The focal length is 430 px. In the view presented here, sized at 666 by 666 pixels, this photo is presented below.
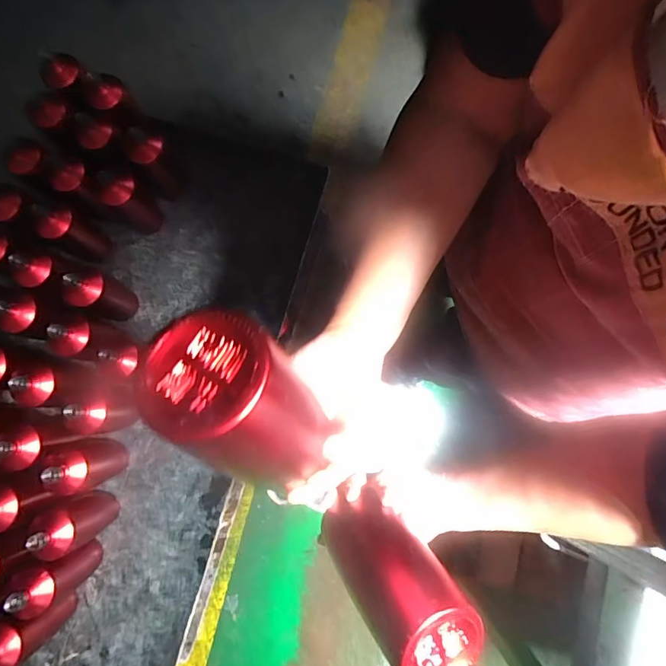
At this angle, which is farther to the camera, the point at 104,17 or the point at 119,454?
the point at 104,17

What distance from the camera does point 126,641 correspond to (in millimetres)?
850

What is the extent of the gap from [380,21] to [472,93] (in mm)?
1473

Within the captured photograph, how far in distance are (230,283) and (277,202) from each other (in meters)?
0.219

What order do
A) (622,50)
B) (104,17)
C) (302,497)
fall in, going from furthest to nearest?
(104,17)
(302,497)
(622,50)

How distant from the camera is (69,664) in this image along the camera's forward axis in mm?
840

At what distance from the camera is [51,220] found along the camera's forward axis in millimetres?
786

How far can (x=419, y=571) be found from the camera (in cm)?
38.1

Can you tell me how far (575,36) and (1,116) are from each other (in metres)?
1.399

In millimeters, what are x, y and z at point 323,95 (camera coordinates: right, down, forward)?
(-35, -800, 1424)

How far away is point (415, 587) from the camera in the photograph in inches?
14.53

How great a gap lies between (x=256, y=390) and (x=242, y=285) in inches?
31.33

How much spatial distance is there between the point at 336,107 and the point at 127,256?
848 millimetres

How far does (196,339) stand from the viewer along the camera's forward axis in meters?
0.227

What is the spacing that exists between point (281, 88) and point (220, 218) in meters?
0.652

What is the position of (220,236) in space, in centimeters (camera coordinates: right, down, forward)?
(-25.8, -22.1, 97.1)

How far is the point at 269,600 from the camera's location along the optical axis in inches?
46.72

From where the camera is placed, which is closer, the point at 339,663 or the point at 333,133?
the point at 339,663

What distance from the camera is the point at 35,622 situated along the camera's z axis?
0.736 m

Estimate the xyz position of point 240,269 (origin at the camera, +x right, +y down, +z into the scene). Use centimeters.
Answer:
(-21.2, -14.7, 97.3)

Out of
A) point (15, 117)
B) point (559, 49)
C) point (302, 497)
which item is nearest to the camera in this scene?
point (559, 49)

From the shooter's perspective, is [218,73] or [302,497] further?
[218,73]

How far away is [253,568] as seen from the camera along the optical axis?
3.934 feet
